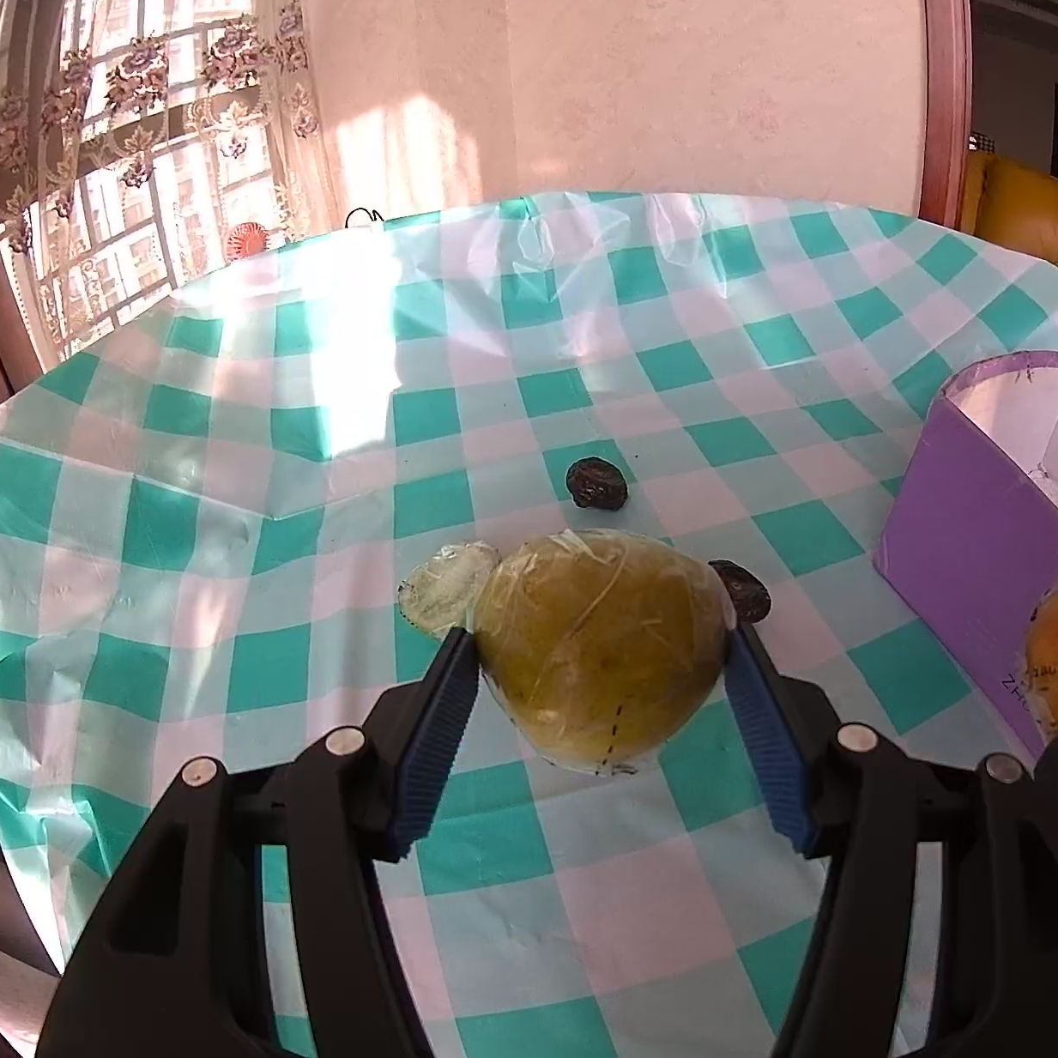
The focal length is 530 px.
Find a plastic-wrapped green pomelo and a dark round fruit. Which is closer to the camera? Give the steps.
Plastic-wrapped green pomelo: at (598, 630), depth: about 10.1 cm
Dark round fruit: at (746, 591), depth: about 25.6 cm
Comparison: 10.1 < 25.6
Answer: plastic-wrapped green pomelo
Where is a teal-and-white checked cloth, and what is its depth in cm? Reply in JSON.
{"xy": [198, 517], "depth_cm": 28.8}
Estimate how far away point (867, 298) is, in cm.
48.3
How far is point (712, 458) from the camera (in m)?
0.38
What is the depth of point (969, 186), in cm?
97.2
